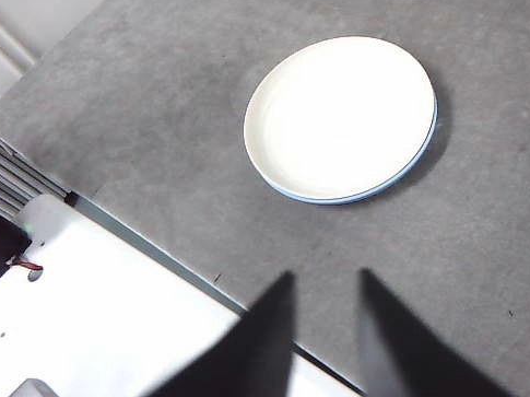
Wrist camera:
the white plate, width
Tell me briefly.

The real-world width of the white plate is close to 20.0 centimeters.

